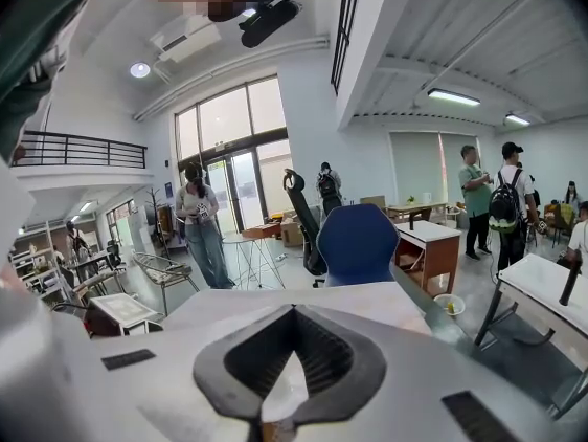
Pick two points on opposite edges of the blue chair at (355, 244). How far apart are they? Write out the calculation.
True size: about 44.2 cm
Edge pixels: (318, 248), (399, 240)
Size in pixels = sqrt((399 - 318)^2 + (248 - 240)^2) = 81 px
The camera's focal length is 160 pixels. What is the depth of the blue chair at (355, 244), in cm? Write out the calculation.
Depth = focal length * true size / size in pixels = 160 * 44.2 / 81 = 87.3 cm
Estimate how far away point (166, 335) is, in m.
0.266
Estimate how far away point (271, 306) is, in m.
0.372
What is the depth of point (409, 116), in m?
2.916
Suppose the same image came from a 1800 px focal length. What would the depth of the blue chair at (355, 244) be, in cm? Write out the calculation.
Depth = focal length * true size / size in pixels = 1800 * 44.2 / 81 = 982.2 cm
